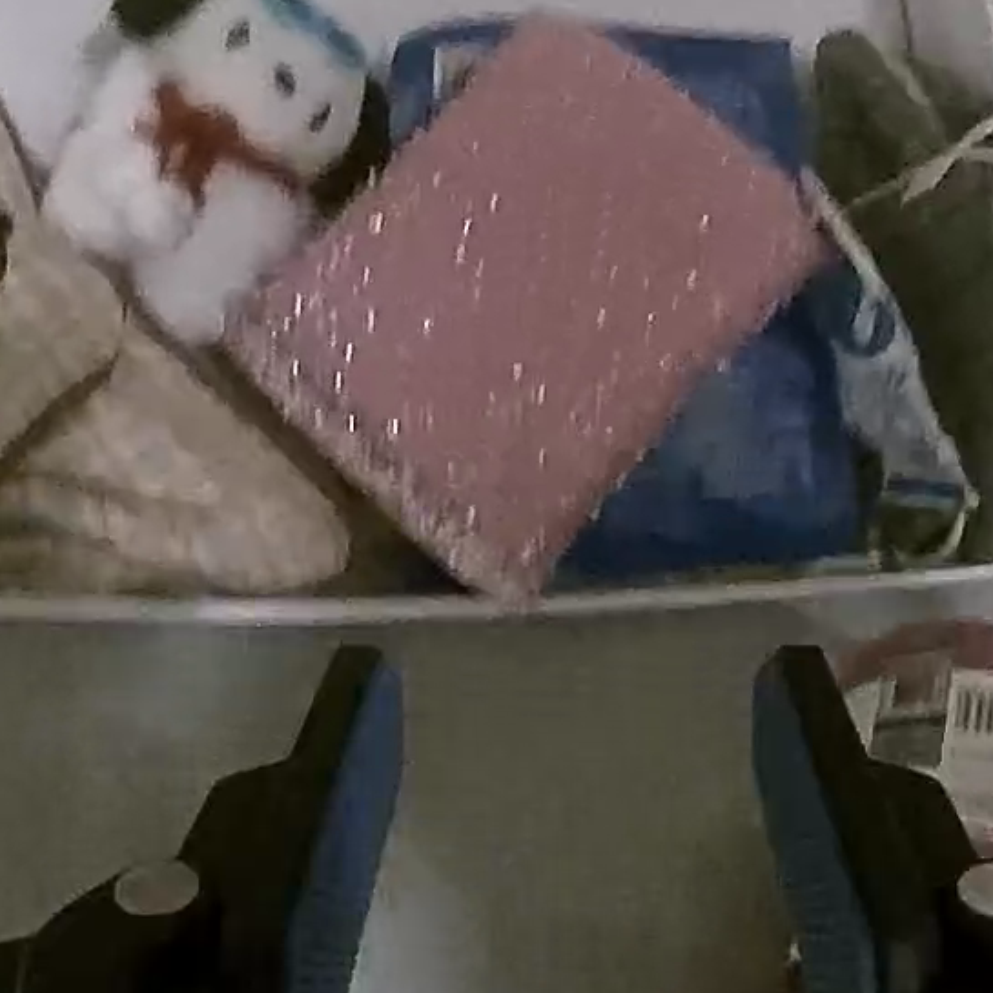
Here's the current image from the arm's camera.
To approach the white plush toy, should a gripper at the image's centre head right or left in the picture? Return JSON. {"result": "left"}
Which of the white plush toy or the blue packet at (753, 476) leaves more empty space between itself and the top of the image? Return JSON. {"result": "the blue packet"}
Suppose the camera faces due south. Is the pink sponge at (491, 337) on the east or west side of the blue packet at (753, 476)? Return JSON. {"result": "east"}
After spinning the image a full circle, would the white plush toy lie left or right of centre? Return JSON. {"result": "left"}
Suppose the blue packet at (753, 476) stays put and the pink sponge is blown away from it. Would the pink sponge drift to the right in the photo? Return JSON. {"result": "no"}
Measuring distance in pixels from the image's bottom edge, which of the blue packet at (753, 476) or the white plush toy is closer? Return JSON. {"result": "the blue packet"}
